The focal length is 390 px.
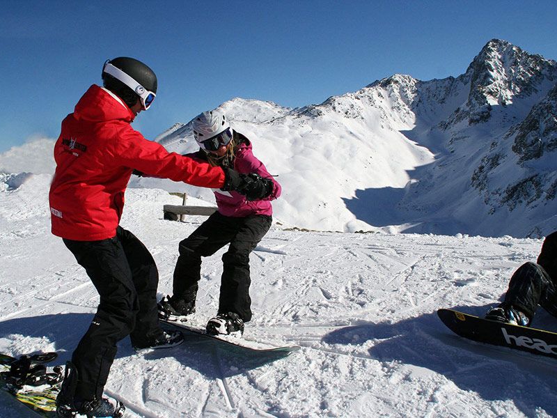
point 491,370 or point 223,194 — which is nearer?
point 491,370

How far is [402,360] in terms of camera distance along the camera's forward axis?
3.07 meters

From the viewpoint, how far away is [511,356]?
3.08m

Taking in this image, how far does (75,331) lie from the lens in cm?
391

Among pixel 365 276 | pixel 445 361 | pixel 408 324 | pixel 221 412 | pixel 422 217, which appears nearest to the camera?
pixel 221 412

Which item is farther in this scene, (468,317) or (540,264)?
(540,264)

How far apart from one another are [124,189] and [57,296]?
10.1 feet

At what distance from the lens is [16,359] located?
10.5 feet

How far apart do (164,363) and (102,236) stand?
1.23 m

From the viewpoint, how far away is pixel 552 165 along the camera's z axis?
81003 mm

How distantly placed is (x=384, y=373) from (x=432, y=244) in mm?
4645

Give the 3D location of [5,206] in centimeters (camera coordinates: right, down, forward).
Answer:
(-814, -7, 1147)

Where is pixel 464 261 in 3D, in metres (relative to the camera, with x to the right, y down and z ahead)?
(2.64, 0.75, 5.62)

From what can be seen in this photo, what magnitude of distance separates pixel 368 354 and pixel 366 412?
0.72m

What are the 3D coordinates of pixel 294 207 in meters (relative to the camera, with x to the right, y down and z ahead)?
(2.57, -0.17, 64.90)

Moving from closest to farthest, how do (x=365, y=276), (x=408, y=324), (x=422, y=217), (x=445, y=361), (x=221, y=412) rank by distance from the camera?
(x=221, y=412), (x=445, y=361), (x=408, y=324), (x=365, y=276), (x=422, y=217)

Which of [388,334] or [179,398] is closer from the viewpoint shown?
[179,398]

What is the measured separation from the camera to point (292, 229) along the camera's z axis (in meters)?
11.3

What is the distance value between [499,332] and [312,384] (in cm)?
153

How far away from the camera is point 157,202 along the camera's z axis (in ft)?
43.0

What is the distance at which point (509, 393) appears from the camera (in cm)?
263

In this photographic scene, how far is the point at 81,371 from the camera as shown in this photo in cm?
244

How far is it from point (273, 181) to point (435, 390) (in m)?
1.92
